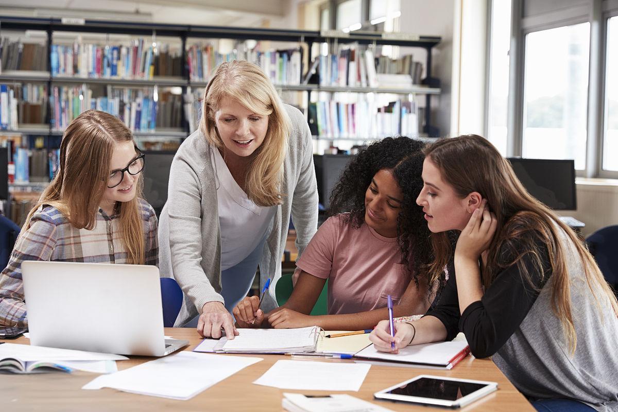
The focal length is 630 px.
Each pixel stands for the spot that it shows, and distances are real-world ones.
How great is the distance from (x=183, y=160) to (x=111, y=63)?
3.88 metres

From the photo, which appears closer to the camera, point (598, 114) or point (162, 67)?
point (598, 114)

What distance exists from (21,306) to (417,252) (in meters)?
1.09

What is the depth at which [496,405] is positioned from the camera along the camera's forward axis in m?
1.10

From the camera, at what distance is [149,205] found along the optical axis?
206 centimetres

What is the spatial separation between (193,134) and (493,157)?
96cm

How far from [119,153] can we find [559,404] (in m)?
1.31

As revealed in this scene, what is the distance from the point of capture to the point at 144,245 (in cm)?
192

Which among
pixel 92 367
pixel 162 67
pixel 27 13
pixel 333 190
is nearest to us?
pixel 92 367

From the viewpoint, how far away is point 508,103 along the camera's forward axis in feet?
18.3

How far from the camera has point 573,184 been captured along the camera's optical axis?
407cm

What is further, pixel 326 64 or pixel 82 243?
pixel 326 64

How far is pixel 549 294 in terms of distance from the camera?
136 centimetres

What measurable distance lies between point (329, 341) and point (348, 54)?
4.57 metres

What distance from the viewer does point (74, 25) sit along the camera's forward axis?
5.22m

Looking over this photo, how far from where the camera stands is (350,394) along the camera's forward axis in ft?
3.76

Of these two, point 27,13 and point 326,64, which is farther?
point 27,13

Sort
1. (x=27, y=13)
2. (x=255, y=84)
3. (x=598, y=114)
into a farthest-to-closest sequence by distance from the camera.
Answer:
(x=27, y=13)
(x=598, y=114)
(x=255, y=84)

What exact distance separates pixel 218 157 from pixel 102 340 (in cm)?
74

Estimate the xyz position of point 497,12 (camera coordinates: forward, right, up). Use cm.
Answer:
(569, 171, 176)

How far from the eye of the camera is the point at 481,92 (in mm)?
5855

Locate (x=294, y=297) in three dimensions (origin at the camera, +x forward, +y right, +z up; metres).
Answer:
(1.87, -0.04, -0.27)

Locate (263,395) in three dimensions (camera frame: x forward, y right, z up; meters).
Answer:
(1.14, -0.08, -0.34)
